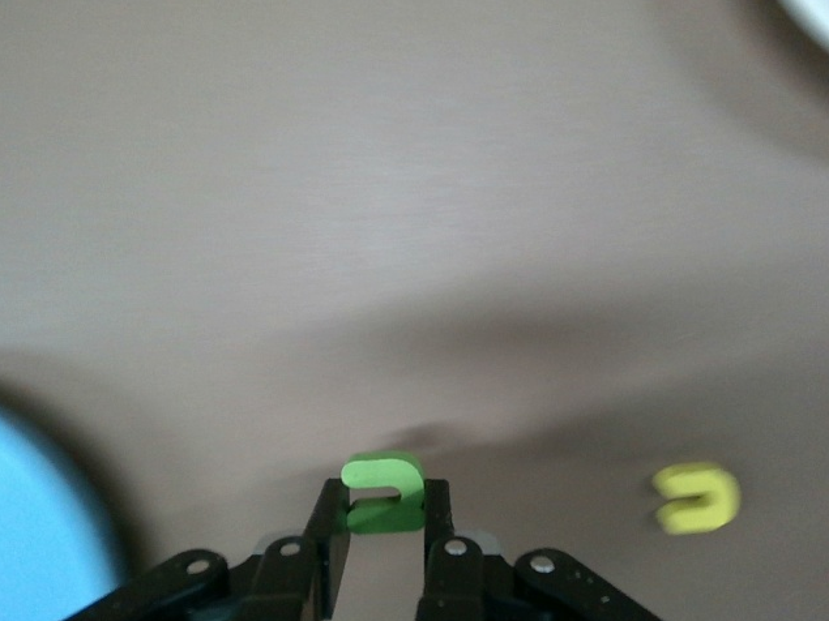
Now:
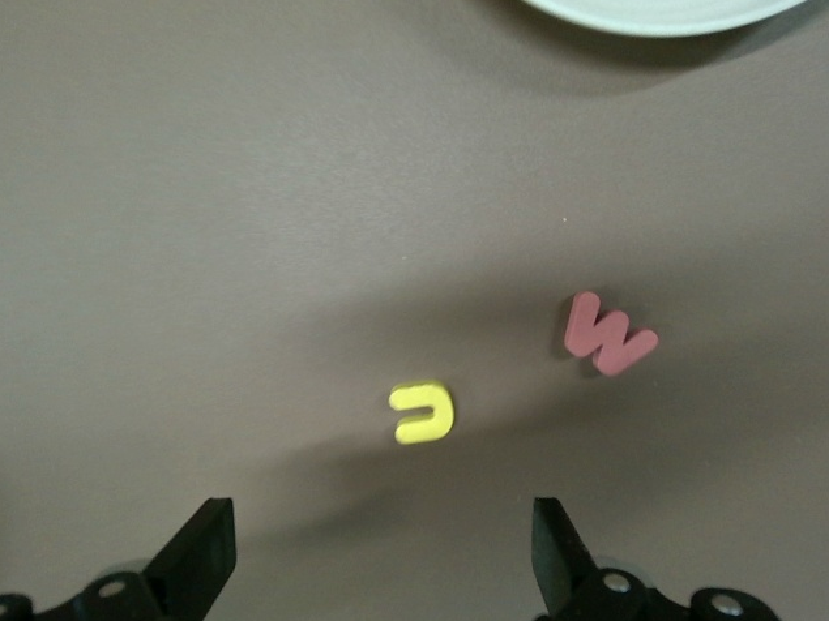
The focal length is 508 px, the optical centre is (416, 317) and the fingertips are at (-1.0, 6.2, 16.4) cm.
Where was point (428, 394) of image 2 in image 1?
[708, 480]
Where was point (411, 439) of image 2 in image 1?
[678, 528]
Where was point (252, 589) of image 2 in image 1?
out of view
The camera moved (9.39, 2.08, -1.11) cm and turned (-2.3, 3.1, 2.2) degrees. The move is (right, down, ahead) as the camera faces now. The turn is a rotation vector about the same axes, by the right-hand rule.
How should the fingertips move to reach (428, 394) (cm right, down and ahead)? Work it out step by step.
Match in image 1: (708, 480)
Lens distortion: small
Without the rotation = (708, 480) rotated by (2.3, -3.1, -2.2) degrees = (675, 443)
Shift in x = 675 - 428 = 247 px
Pixels from centre = 675 - 416 = 259 px
Depth = (focal length × move right - pixels from centre × move ahead) / shift = (508 × 9.39 - 259 × (-1.11)) / 247 = (4770.12 - (-287.49)) / 247 = 5057.61 / 247 = 20.5 cm
Right of the camera = (x - centre x) × depth / focal length = (428 - 416) × 20.5 / 508 = 0.5 cm
Down from the camera = (y - centre y) × depth / focal length = (394 - 317) × 20.5 / 508 = 3.1 cm
Offset = (right, down, depth) - fingertips = (0.5, 3.1, 20.5) - (-1.0, 6.2, 16.4) = (1.5, -3.1, 4.1) cm
Would the fingertips close on that exact spot? no
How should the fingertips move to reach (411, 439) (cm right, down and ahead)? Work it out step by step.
Match in image 1: (678, 528)
Lens distortion: small
Without the rotation = (678, 528) rotated by (2.3, -3.1, -2.2) degrees = (648, 490)
Shift in x = 648 - 411 = 237 px
Pixels from centre = 648 - 416 = 232 px
Depth = (focal length × move right - pixels from centre × move ahead) / shift = (508 × 9.39 - 232 × (-1.11)) / 237 = (4770.12 - (-257.52)) / 237 = 5027.64 / 237 = 21.2 cm
Right of the camera = (x - centre x) × depth / focal length = (411 - 416) × 21.2 / 508 = -0.2 cm
Down from the camera = (y - centre y) × depth / focal length = (439 - 317) × 21.2 / 508 = 5.1 cm
Offset = (right, down, depth) - fingertips = (-0.2, 5.1, 21.2) - (-1.0, 6.2, 16.4) = (0.8, -1.1, 4.8) cm
Would the fingertips close on that exact spot? no
